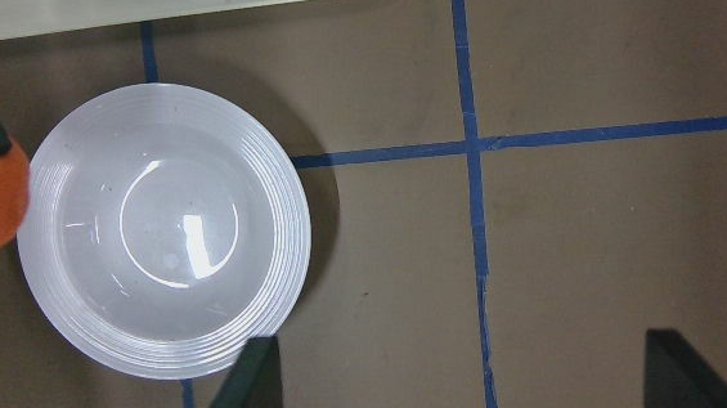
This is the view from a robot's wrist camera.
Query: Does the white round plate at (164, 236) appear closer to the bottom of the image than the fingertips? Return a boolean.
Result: False.
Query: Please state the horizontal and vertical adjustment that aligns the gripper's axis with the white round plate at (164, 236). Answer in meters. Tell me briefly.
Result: Move 0.213 m to the left and 0.062 m down.
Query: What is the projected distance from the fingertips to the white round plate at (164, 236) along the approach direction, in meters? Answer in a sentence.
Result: Counting only the direction the gripper points, the white round plate is ahead of the jaw tips by 0.313 m.
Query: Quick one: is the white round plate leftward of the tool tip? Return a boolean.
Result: True
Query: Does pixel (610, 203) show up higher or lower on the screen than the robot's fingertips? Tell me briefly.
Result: In the image, pixel (610, 203) appears higher than the robot's fingertips.
